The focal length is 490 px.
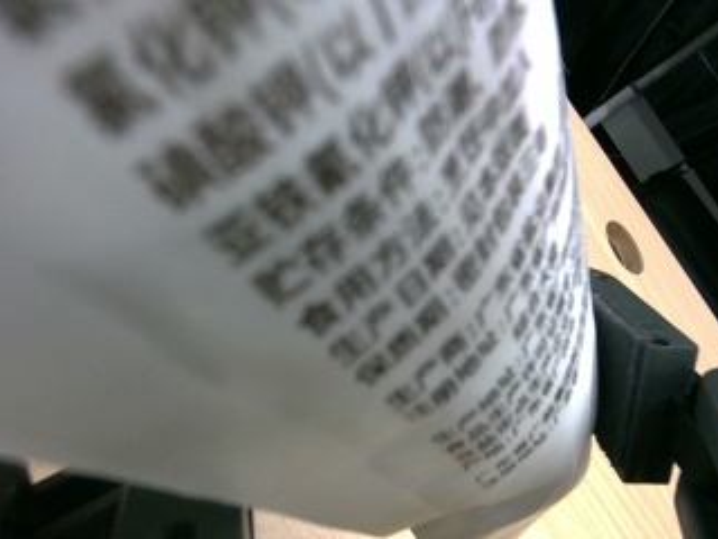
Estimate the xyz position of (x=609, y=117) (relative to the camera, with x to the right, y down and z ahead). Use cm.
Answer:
(81.2, -49.2, 151.2)

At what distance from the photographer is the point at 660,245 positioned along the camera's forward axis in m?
0.44

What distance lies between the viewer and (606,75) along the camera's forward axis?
1.66m

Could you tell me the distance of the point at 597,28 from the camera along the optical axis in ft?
5.42

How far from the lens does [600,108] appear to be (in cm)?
149.6

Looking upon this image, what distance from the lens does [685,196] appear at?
110.5 cm

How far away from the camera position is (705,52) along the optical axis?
4.321 ft

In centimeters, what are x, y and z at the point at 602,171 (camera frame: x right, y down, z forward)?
(22.1, -8.9, 42.4)

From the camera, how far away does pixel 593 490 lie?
0.25 m

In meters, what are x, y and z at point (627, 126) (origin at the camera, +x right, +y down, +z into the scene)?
(0.844, -0.449, 1.461)

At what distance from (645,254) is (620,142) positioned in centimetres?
127.8

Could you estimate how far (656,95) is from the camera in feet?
4.70

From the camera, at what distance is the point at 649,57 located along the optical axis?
149.7cm
